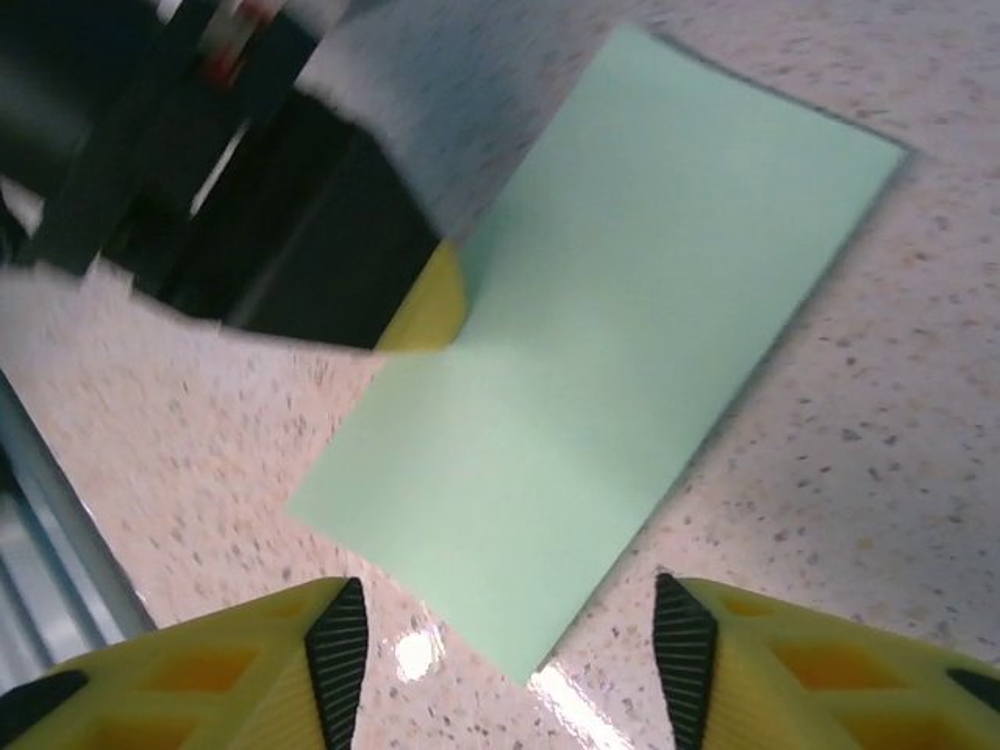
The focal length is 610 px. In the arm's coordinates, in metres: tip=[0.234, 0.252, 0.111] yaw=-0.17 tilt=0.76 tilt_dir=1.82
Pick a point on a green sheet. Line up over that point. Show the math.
Green sheet: at (682, 203)
Going straight down, the gripper lands at: (632, 563)
Offset right in the image ≈ 0.023 m
Offset up in the image ≈ 0.115 m
Image right, in the arm's axes = (cos(yaw), sin(yaw)) = (cos(-0.17), sin(-0.17)) = (0.986, -0.169)
Image up, in the arm's axes = (-sin(yaw), cos(yaw)) = (0.169, 0.986)
Move = offset right × image right + offset up × image up = 0.023 × (0.986, -0.169) + 0.115 × (0.169, 0.986) = (0.042, 0.110) m
Goal = tip + move = (0.234, 0.252) + (0.042, 0.110) = (0.276, 0.362) m
Distance to move = √(0.042² + 0.110²) = 0.118 m
Already lined up (within 0.02 m)? 0.118 ≥ 0.02, so no
